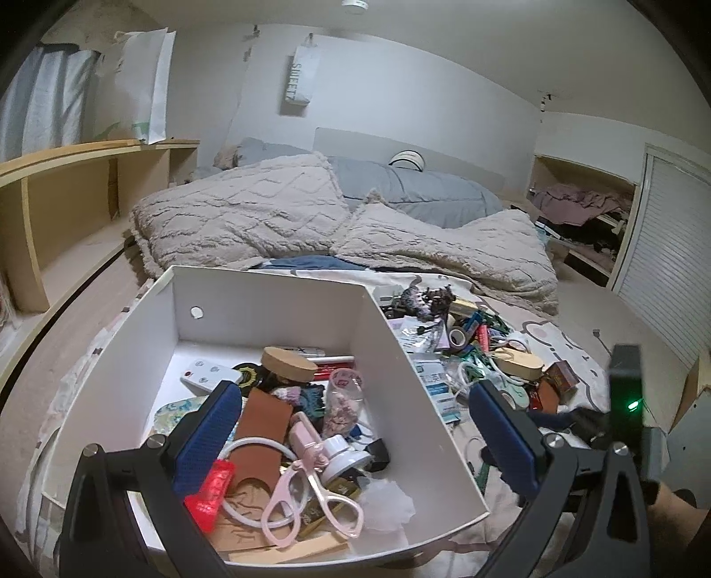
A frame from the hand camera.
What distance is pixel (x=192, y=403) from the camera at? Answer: The depth is 22.4 centimetres.
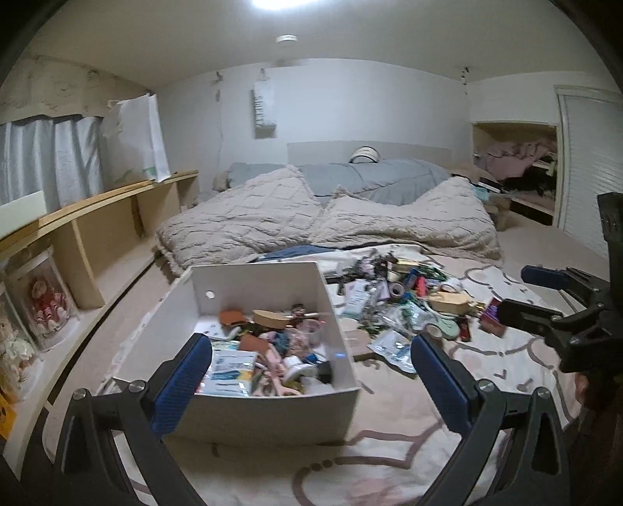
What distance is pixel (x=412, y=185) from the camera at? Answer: The depth is 106.7 centimetres.
